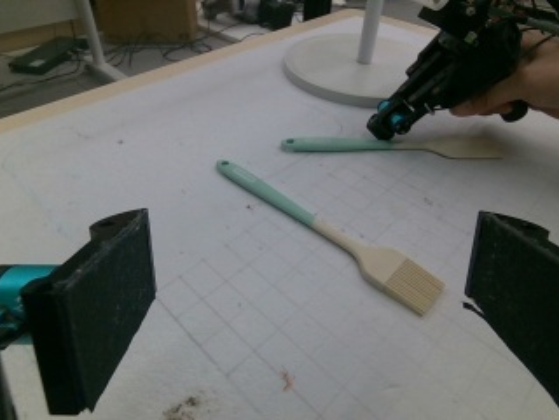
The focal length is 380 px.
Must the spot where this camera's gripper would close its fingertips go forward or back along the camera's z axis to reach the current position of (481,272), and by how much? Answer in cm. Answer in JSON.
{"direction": "back", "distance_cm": 2.0}

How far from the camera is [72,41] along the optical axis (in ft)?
6.447

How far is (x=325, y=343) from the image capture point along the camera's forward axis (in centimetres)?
21.7

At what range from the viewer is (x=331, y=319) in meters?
0.229

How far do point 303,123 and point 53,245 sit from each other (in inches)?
10.00

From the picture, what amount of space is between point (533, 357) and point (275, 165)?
27.9cm

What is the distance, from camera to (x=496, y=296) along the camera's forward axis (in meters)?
0.087

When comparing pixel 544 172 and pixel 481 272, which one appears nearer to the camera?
pixel 481 272

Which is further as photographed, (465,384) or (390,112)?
(390,112)

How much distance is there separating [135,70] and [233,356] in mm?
1936

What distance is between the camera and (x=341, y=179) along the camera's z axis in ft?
1.078

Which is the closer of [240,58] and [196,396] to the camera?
[196,396]

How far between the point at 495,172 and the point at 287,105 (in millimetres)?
217

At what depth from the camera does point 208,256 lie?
0.853 ft

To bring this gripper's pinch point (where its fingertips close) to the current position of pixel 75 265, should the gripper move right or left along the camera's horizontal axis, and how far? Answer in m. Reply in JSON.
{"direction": "left", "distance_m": 0.043}

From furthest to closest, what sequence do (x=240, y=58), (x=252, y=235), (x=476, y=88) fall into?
1. (x=240, y=58)
2. (x=476, y=88)
3. (x=252, y=235)

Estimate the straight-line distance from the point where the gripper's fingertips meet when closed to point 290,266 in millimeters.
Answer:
146

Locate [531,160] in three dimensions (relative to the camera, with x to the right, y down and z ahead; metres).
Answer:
(0.240, -0.047, 0.363)

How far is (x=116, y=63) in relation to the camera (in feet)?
6.214

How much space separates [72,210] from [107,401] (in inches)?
6.11

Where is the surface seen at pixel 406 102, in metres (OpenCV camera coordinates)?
(0.117, -0.099, 0.351)

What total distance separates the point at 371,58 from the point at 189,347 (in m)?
0.419

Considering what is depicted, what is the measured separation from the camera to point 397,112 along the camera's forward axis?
1.159 ft

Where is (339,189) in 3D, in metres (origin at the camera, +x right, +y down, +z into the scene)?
(0.050, -0.017, 0.318)

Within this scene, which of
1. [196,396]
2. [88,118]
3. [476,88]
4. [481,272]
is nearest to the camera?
[481,272]

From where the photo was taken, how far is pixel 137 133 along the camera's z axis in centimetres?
36.9

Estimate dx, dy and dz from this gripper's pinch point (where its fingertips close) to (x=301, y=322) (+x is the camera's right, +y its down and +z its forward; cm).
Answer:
(0.5, 6.0, 11.2)
